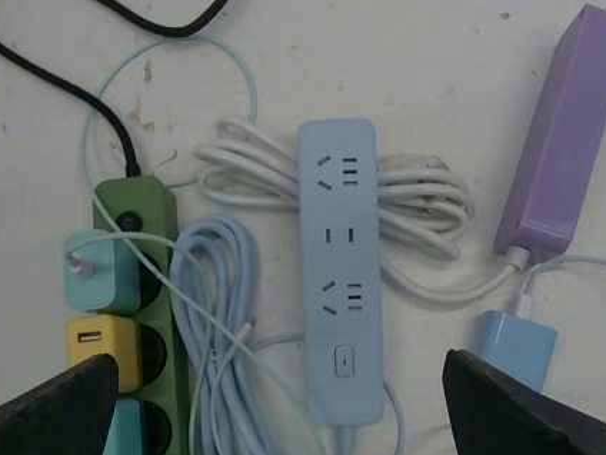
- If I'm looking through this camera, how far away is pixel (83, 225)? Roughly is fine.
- I'd say 37 centimetres.
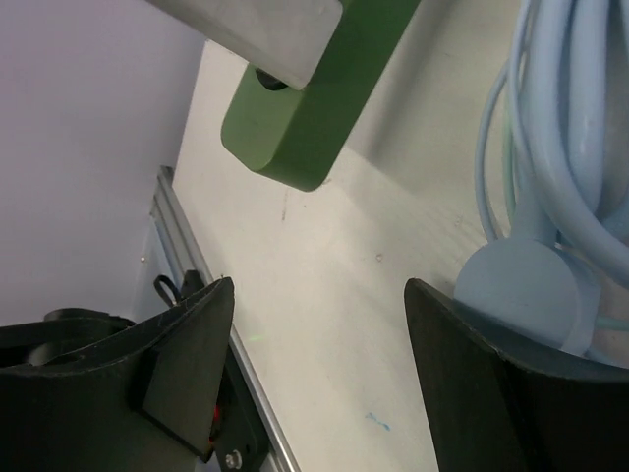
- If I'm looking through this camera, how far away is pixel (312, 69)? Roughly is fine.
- I'd say 12 centimetres.
